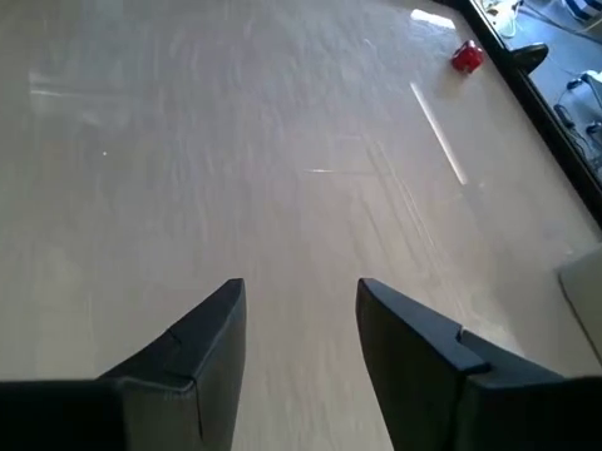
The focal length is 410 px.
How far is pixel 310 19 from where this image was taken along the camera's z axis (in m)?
0.38

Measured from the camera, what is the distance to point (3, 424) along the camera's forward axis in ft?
0.11

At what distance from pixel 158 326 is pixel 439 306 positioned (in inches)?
7.01

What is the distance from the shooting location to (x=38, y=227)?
0.17 m

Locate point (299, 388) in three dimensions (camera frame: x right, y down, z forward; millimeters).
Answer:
(-1, 79, 196)

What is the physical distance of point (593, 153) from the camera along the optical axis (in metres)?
2.84

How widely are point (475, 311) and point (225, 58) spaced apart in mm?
249

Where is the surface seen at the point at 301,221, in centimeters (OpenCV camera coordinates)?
(0.0, -0.3, 24.9)

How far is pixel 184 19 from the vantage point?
29.1cm

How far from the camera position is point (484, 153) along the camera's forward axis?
40.0 centimetres

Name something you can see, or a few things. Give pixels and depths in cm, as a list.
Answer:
- red strawberry [468,57]: 45.5 cm

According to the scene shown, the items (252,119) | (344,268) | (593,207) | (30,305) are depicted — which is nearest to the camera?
(30,305)

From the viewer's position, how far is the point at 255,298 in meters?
0.21

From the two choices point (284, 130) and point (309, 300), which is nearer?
point (309, 300)

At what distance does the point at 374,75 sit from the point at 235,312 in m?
0.34

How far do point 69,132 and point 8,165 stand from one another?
0.117 ft

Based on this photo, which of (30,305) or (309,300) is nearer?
(30,305)

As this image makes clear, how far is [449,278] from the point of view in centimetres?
28.8
